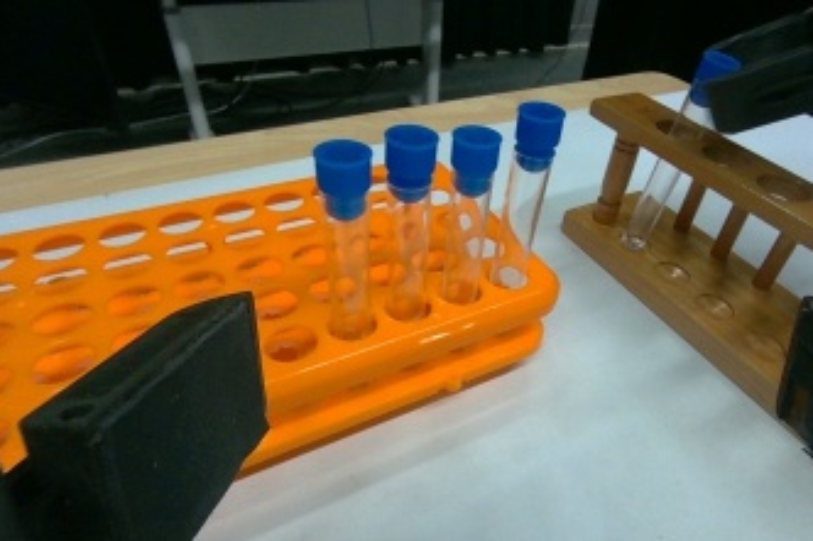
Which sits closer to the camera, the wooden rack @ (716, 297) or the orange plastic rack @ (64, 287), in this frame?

the orange plastic rack

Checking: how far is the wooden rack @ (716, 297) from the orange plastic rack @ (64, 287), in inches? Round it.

12in

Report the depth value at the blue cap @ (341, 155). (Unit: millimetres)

149mm

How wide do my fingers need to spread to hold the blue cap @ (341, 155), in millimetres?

15mm

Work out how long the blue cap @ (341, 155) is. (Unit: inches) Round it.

1in

